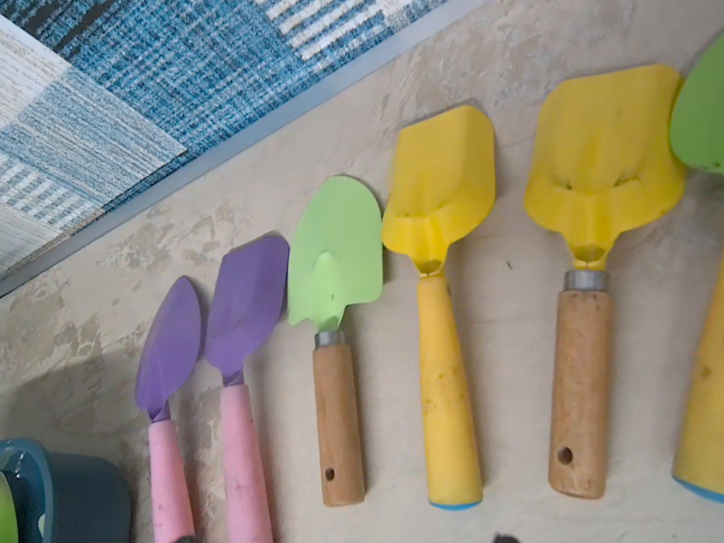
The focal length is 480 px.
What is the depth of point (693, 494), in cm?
19.1
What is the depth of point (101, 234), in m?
0.50
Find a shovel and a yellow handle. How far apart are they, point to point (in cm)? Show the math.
Shovel: pixel (607, 179), depth ~ 20.9 cm
Yellow handle: pixel (450, 437), depth ~ 22.1 cm
Offset across the image ~ 12.7 cm
Depth offset = 22.1 - 20.9 = 1.2 cm
Straight-line distance = sqrt(offset across the image**2 + depth offset**2) = sqrt(12.7**2 + 1.2**2) = 12.8 cm
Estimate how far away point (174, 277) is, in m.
0.39
